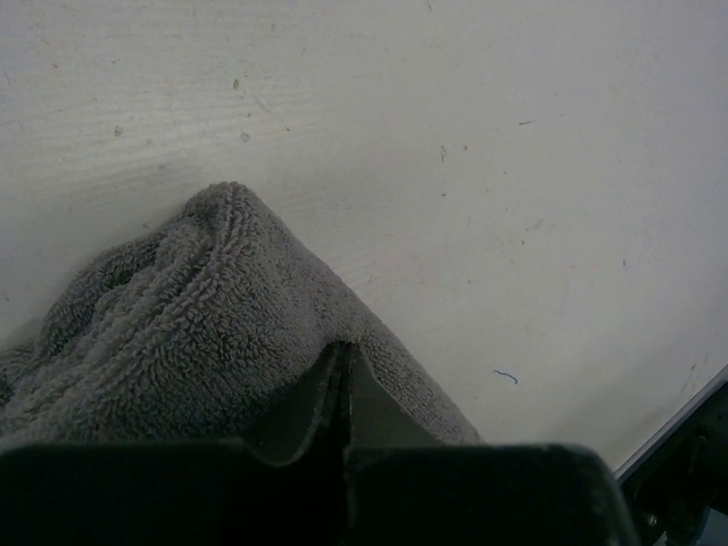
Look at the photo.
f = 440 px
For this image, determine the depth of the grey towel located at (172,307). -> Roughly 11.0 cm from the viewpoint.
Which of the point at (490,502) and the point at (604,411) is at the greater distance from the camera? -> That would be the point at (604,411).
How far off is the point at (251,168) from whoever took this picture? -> Roughly 16.7 cm.
